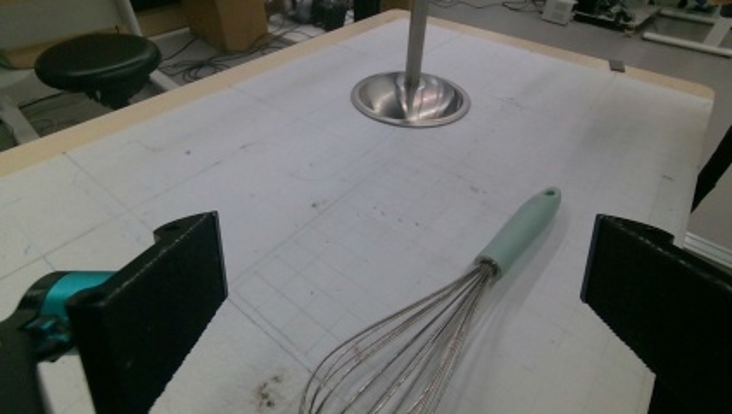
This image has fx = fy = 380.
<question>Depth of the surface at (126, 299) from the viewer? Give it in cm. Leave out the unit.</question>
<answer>6.1</answer>
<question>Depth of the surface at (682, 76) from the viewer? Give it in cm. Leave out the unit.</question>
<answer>202.6</answer>
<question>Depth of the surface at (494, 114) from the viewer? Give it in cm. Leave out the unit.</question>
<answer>44.9</answer>
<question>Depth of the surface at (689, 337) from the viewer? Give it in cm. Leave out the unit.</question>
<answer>6.0</answer>
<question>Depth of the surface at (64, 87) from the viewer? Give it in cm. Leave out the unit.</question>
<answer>99.3</answer>
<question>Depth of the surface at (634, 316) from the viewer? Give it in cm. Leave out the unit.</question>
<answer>6.9</answer>
